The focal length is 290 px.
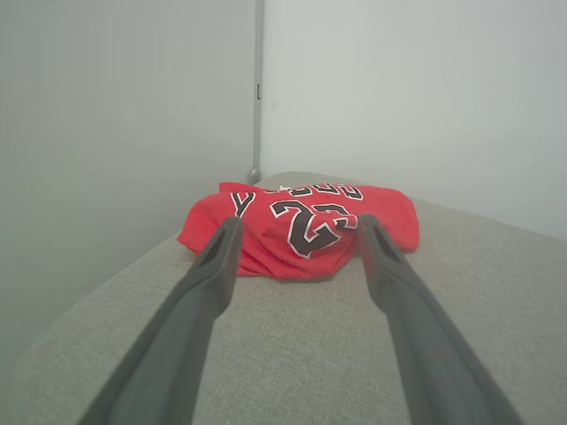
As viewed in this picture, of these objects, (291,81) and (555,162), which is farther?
(291,81)

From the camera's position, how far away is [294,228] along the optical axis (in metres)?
0.279

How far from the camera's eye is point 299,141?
0.758 meters

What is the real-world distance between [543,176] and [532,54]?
235mm

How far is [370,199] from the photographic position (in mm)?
350

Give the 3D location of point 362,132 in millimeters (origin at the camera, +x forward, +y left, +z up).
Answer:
(668, -186, 190)

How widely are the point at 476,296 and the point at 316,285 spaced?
16.4 centimetres

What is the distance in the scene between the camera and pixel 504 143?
531mm

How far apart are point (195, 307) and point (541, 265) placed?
1.415ft

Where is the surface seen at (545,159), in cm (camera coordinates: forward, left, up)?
(50.5, -51.2, 10.5)

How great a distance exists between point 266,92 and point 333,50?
0.206 m

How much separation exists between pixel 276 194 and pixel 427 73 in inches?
18.27

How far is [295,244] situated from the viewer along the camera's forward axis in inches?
11.14

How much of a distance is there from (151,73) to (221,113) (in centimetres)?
18.8

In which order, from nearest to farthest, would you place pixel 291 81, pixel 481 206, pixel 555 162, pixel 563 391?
1. pixel 563 391
2. pixel 555 162
3. pixel 481 206
4. pixel 291 81

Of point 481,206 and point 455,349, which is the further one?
point 481,206

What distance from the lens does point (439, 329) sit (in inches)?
2.33

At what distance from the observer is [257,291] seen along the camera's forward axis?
0.284m

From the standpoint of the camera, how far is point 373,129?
652 mm

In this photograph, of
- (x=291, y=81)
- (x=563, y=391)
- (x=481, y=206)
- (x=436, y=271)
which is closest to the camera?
(x=563, y=391)

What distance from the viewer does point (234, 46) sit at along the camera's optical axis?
621mm

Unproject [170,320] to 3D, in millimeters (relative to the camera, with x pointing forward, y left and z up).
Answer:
(69, 25, -25)

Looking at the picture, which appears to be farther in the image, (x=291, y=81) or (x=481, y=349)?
(x=291, y=81)
